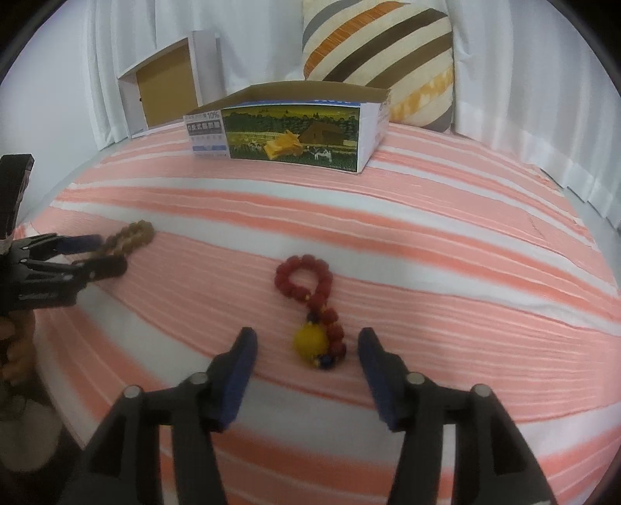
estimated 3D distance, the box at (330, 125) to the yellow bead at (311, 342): 222 mm.
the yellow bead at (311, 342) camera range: 113 mm.
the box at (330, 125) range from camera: 223 mm.
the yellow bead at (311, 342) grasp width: 17 mm.
